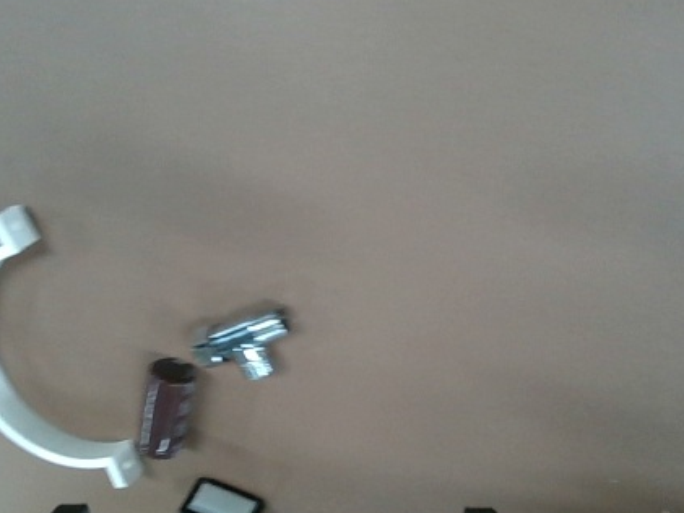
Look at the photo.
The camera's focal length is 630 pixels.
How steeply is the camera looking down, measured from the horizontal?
Approx. 70 degrees.
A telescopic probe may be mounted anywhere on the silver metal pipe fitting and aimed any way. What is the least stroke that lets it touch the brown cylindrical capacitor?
Approx. 0.02 metres.
